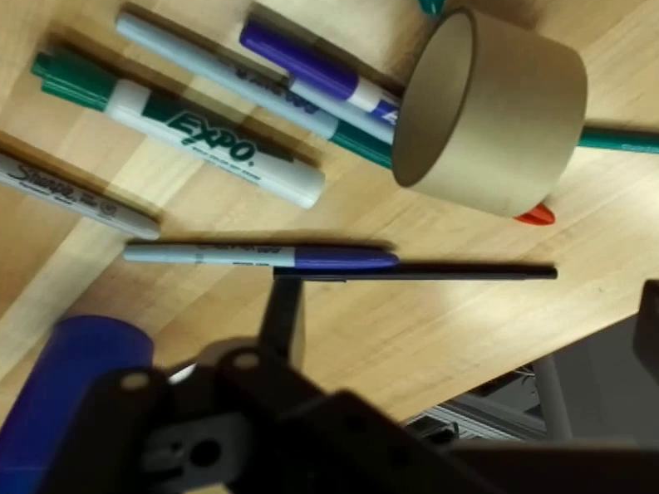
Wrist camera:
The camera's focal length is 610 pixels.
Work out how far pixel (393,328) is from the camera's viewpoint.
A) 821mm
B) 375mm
B) 375mm
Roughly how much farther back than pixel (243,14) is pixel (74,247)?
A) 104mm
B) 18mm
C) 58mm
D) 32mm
A) 104mm
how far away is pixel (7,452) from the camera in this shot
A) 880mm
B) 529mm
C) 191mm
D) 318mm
D) 318mm
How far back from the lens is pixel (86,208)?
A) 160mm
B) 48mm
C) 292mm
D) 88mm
C) 292mm
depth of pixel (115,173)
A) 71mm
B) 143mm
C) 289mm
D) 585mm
C) 289mm
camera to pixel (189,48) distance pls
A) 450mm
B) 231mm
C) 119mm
B) 231mm
